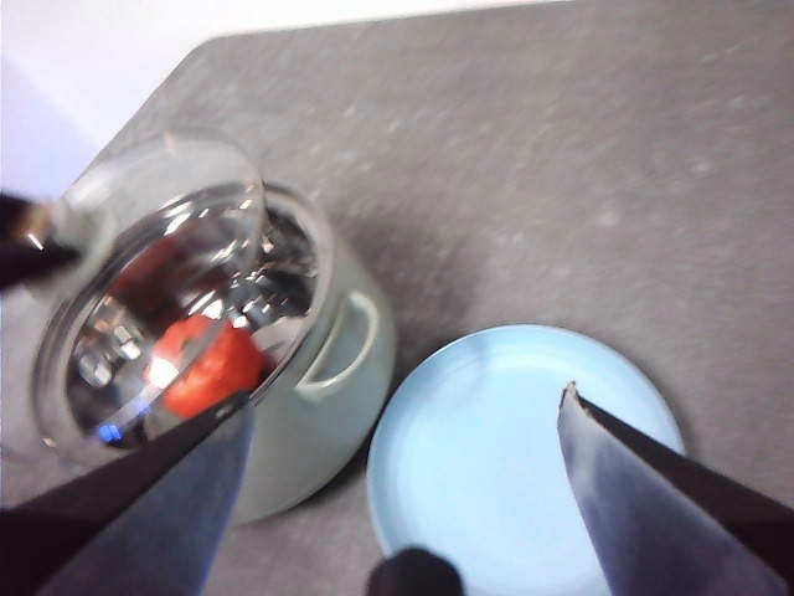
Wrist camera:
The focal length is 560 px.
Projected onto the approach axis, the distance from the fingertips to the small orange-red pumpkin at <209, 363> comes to 23.0 cm.
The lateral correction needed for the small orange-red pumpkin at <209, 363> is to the left.
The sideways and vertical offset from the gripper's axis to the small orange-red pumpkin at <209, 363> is 13.6 cm left and 11.1 cm down.
